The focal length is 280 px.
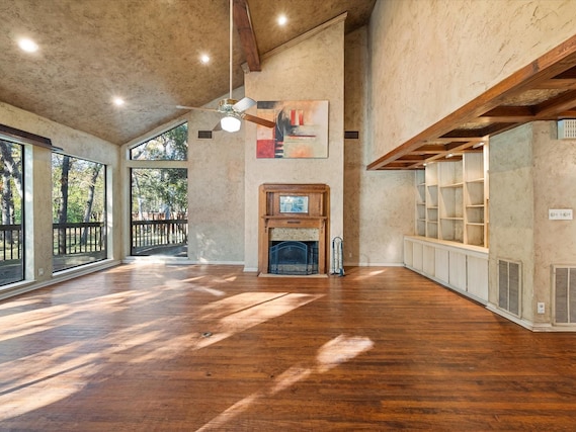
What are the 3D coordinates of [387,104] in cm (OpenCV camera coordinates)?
(189, -212, 531)

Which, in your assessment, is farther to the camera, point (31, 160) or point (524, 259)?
point (31, 160)

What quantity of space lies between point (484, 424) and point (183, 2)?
603 cm

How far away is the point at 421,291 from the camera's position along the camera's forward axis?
4.90 m

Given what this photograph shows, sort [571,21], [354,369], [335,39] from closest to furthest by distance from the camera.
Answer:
[571,21] < [354,369] < [335,39]

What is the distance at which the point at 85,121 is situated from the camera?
5.88 meters

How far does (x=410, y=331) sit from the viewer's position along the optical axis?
129 inches

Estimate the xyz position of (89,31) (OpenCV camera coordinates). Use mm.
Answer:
(-2866, -2663, 4061)

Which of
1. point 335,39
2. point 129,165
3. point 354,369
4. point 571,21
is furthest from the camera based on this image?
point 129,165

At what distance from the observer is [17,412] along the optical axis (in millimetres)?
1969

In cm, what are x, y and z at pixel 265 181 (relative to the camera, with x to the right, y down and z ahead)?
(-51, -79, 647)

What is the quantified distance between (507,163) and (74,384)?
5151mm

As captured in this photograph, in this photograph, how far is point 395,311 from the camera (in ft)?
13.0

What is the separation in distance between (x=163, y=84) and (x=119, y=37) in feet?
5.01

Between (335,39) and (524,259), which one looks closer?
(524,259)

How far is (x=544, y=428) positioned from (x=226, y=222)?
6659 mm

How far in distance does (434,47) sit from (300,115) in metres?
3.41

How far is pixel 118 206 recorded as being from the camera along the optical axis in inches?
293

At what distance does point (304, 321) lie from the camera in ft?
11.7

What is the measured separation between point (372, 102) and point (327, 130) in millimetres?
1438

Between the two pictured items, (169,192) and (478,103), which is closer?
(478,103)

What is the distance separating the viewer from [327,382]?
7.49 ft

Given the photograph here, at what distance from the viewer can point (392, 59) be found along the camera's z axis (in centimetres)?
503
